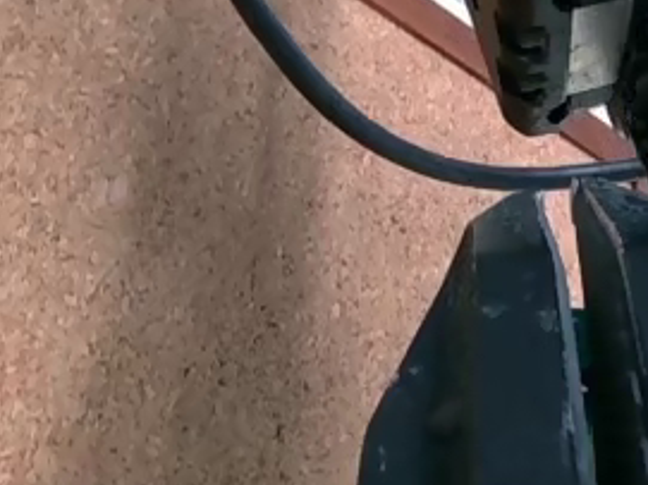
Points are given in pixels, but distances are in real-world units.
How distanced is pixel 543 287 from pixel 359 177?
0.649 ft

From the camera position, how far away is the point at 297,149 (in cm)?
25.6

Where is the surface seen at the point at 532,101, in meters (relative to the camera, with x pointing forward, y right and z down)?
(0.112, 0.025, -0.017)

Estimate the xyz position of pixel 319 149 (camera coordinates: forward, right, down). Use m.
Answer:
(0.262, -0.001, -0.026)

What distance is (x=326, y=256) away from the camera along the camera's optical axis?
0.252 metres

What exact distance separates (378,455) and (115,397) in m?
0.146

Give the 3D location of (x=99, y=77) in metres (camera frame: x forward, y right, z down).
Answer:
(0.224, -0.051, -0.038)

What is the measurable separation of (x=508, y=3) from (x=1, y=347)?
0.133 meters

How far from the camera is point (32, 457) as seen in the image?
0.191 meters

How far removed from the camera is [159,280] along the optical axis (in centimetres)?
21.9

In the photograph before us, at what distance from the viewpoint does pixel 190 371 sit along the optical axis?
0.713 feet

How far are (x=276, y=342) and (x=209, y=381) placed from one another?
21 millimetres

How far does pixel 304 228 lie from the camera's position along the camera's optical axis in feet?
0.822

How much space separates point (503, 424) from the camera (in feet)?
0.208

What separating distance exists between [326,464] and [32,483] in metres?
0.070

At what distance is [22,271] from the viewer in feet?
0.655

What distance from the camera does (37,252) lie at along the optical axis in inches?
7.97
